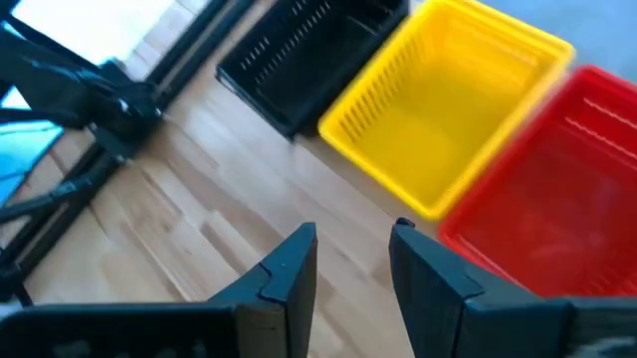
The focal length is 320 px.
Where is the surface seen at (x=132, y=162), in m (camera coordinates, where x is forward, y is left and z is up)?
(0.594, 0.355, 0.033)

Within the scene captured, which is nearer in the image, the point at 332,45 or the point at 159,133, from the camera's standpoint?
the point at 332,45

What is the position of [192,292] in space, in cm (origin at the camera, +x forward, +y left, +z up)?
(49.5, 20.3, -17.4)

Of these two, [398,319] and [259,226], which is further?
[259,226]

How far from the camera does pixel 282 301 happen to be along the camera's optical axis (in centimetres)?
5.7

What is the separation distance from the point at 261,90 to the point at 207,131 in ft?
0.815

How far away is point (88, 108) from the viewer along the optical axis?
19.21 inches

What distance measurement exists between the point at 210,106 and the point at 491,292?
0.585 meters

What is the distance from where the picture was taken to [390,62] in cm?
29.4

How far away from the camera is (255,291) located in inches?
2.39

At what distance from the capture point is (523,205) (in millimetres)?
264

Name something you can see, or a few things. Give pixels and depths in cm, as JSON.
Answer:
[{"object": "yellow basket", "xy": [437, 109], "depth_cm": 32.8}, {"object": "red basket", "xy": [557, 189], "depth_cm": 25.8}]

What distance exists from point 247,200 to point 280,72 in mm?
226

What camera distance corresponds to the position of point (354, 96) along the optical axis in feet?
0.945

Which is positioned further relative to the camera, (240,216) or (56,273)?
(56,273)

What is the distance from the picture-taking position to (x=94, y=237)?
0.577 metres

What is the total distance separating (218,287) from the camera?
0.485m

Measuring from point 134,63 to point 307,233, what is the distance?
0.725 meters
